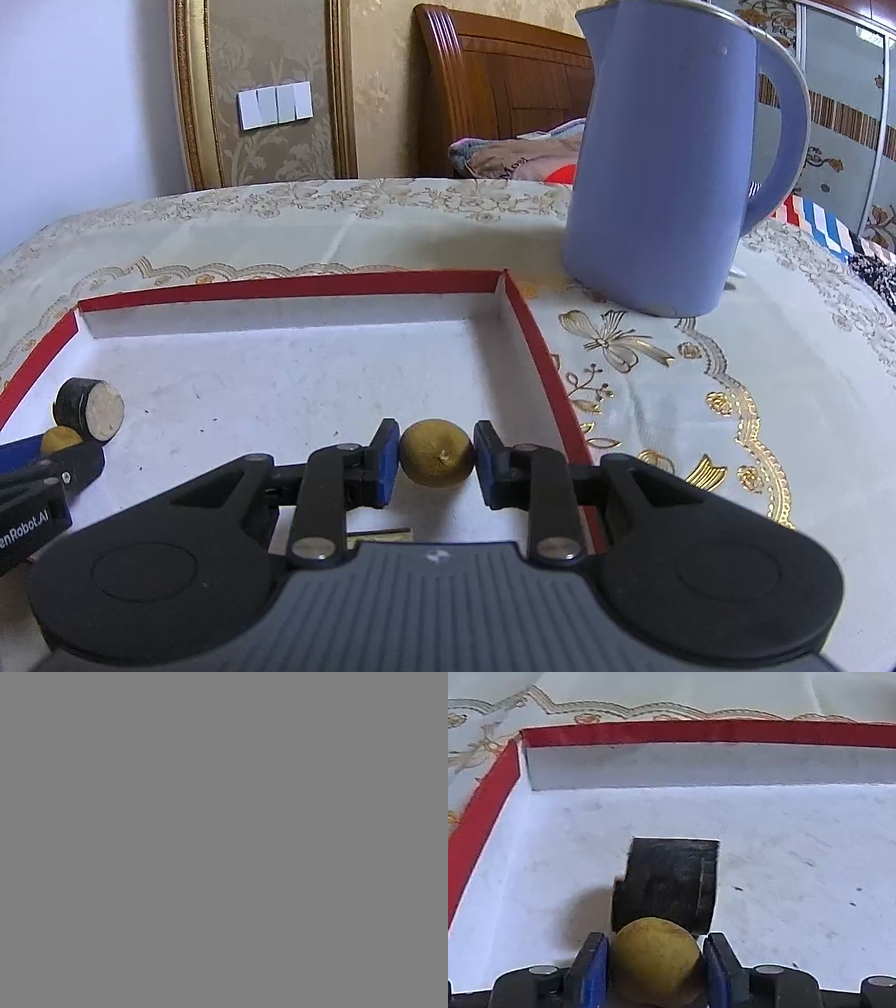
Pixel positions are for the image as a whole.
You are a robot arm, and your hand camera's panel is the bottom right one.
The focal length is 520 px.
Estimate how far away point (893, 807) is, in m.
0.248
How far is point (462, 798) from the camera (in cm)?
25.3
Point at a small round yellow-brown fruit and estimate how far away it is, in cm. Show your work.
Location: (657, 960)
Opposite edges: (656, 917), (656, 1007)
Apparent size = 1007 - 917 = 90 px
Real size: about 2.6 cm
Depth = focal length * real size / apparent size = 520 * 2.6 / 90 = 15.0 cm
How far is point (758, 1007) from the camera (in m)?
0.101
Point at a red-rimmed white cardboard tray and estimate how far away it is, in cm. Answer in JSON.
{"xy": [467, 832], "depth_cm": 18.9}
